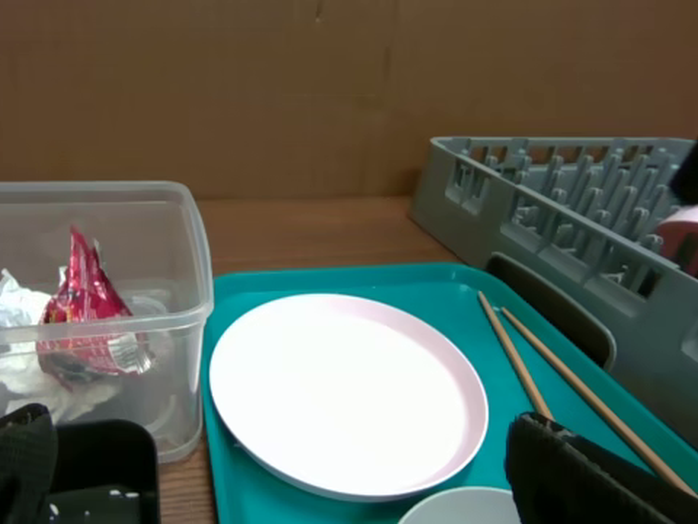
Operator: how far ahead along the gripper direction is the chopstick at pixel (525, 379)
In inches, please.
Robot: approx. 8.3 inches
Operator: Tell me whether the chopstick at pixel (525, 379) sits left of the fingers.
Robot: no
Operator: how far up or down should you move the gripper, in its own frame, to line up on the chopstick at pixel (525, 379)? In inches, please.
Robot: down: 6.4 inches
